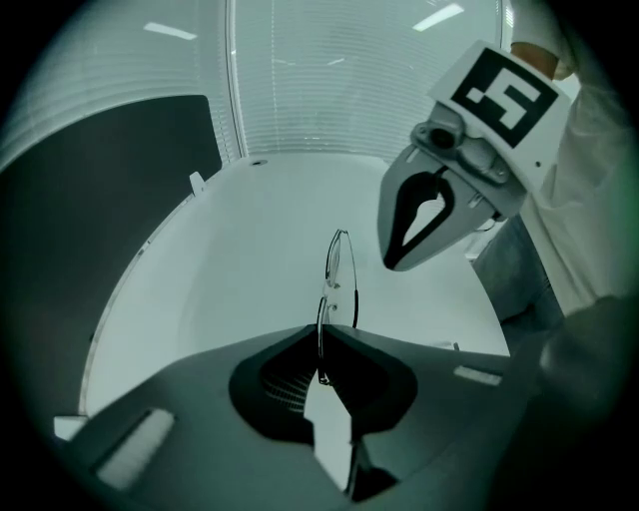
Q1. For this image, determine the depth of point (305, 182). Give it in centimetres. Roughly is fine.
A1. 36 centimetres

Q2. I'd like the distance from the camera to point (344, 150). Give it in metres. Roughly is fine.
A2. 0.58 metres

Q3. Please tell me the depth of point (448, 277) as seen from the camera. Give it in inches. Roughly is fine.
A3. 7 inches

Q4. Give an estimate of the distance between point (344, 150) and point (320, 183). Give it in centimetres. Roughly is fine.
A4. 36 centimetres

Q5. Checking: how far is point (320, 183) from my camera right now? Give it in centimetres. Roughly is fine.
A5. 36 centimetres

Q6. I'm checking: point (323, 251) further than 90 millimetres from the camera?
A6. Yes

